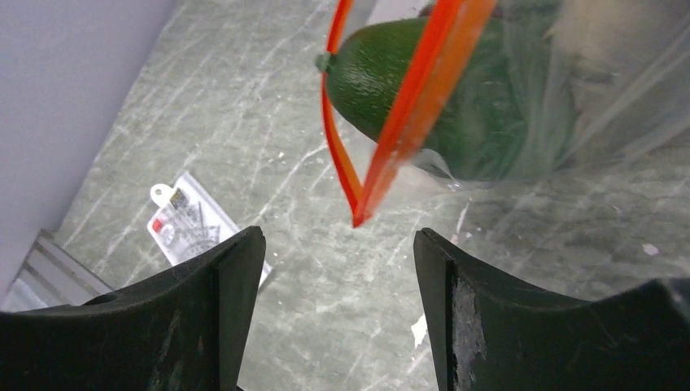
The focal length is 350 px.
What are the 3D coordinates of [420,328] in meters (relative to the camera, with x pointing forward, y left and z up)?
(0.264, -0.052, -0.101)

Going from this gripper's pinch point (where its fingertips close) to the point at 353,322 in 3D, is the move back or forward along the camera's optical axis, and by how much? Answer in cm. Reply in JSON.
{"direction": "forward", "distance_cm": 13.6}

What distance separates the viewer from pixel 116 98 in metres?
0.515

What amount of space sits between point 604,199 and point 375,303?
0.594 ft

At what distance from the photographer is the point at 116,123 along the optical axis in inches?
19.83

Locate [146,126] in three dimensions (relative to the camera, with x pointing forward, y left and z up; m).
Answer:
(0.472, 0.277, 0.090)

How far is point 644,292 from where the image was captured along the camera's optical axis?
0.035 metres

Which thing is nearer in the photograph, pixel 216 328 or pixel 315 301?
pixel 216 328

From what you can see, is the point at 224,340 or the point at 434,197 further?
the point at 434,197

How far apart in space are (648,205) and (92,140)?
0.638 meters

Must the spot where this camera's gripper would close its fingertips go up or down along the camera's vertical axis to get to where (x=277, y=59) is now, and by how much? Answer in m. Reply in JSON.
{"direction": "up", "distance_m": 0.174}

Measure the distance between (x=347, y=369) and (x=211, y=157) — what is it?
0.891 ft

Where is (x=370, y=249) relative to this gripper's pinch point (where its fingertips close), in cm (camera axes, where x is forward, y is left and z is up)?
(14.8, -2.2, -2.8)

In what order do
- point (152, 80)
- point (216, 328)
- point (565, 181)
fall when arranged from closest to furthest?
point (216, 328), point (565, 181), point (152, 80)

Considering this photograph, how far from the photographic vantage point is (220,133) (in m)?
0.410

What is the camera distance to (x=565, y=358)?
0.160ft

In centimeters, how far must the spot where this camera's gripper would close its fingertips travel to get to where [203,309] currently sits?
6.9

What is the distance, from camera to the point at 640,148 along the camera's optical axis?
0.788 feet

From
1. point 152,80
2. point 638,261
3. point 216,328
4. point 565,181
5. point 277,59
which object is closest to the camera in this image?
point 216,328

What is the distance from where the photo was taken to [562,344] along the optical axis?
4.9 cm

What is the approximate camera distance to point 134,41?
20.39 inches

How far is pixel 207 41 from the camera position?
47.2cm

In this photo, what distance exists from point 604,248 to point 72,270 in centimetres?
56.8

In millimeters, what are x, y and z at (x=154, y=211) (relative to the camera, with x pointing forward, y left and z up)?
(416, 234, -21)

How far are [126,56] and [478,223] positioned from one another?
54.1 centimetres

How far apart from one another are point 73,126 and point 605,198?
0.616 metres
